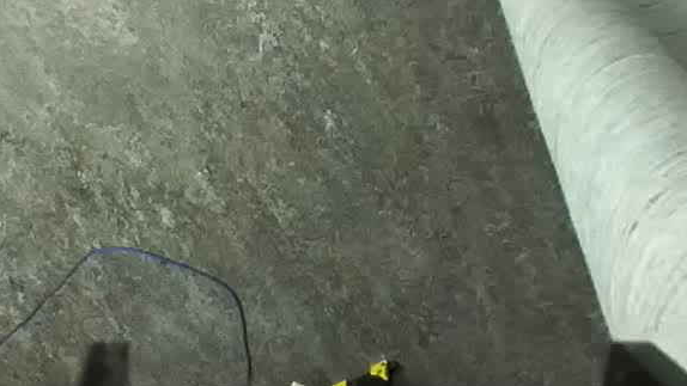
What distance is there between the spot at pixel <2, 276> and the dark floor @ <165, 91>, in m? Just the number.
0.55
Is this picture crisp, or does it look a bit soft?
A bit soft and blurry
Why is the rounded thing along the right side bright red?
It isn't red; it's a pale, whitish-green colour.
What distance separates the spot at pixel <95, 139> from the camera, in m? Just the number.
1.50
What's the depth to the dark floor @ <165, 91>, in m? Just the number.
1.44
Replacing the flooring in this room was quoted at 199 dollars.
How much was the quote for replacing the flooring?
199 dollars
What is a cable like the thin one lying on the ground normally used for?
A cable is normally used to carry power or data between devices.
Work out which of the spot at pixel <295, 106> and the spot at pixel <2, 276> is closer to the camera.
spot at pixel <295, 106>
